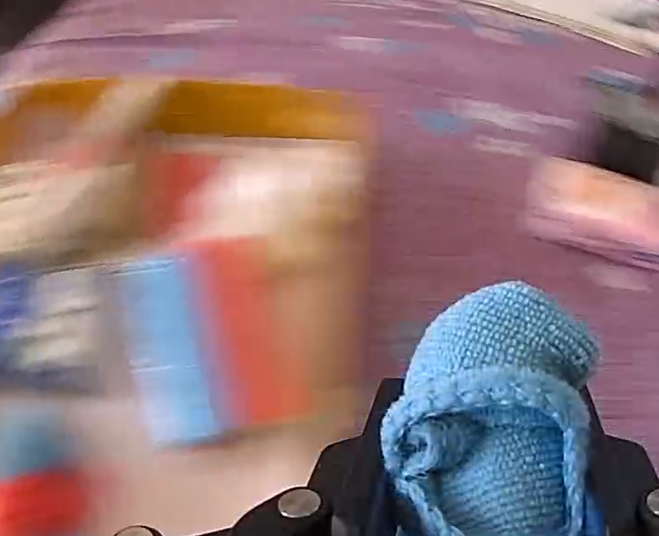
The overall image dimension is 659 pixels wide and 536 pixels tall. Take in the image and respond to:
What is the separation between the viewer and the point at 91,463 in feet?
0.67

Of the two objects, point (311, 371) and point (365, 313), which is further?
point (365, 313)

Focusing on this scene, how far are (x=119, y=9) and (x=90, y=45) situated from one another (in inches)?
3.01

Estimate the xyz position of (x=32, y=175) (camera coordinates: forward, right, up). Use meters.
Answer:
(0.282, -0.170, 0.048)

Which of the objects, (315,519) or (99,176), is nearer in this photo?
(315,519)

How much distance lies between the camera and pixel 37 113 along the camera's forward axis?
1.062 ft

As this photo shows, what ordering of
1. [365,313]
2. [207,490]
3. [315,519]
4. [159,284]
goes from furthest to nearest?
[365,313]
[159,284]
[207,490]
[315,519]

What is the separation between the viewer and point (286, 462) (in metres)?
0.21

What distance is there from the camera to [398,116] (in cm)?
35.9

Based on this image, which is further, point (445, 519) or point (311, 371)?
point (311, 371)

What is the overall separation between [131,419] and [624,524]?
19.5 centimetres

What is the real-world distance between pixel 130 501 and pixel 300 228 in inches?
5.56

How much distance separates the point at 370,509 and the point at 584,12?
572mm

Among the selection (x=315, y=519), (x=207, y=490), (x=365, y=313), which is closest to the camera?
(x=315, y=519)

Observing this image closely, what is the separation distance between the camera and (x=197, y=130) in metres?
0.33

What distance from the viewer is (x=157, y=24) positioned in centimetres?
45.3

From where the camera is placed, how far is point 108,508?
19.1 centimetres

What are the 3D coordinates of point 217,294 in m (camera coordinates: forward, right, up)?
(0.222, -0.045, -0.011)

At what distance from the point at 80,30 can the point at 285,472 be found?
426mm

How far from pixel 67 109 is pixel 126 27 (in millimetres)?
162

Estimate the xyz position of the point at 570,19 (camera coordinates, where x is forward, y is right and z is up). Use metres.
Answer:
(0.483, 0.229, 0.250)

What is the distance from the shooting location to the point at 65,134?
1.087 feet

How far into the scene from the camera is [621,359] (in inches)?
9.29
